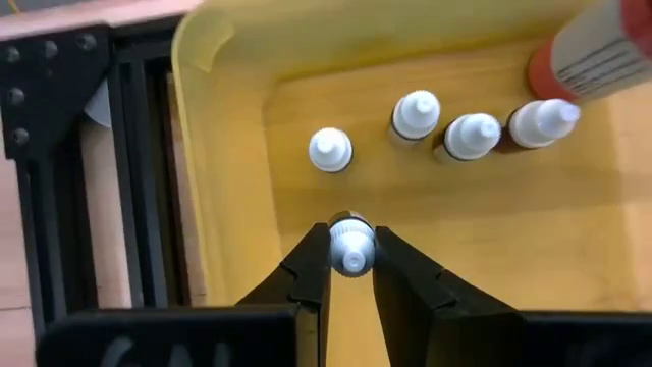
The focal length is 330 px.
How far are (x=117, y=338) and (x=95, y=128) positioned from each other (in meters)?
0.187

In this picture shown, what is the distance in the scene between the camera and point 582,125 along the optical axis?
156 millimetres

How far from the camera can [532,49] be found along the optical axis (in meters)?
0.158

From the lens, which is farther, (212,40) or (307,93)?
(307,93)

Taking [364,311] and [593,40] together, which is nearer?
[593,40]

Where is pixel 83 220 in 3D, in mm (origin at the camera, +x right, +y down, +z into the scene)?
(-135, 19, 179)

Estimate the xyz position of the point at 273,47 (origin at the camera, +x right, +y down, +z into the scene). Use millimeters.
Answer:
(-23, -58, 138)

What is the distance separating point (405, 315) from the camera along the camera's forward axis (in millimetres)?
72

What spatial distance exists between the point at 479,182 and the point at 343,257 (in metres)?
0.099

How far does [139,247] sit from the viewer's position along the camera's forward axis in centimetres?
15.8

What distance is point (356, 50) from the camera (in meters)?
0.151

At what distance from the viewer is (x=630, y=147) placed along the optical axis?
154 millimetres

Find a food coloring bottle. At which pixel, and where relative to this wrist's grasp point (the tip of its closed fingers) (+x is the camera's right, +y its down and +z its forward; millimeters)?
(350, 245), offset (-4, -2, -15)

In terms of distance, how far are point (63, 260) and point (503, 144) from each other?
0.223 m

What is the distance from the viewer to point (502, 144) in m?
0.150

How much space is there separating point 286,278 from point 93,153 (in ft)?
0.558

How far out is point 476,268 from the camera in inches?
6.36

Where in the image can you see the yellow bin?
(234,153)
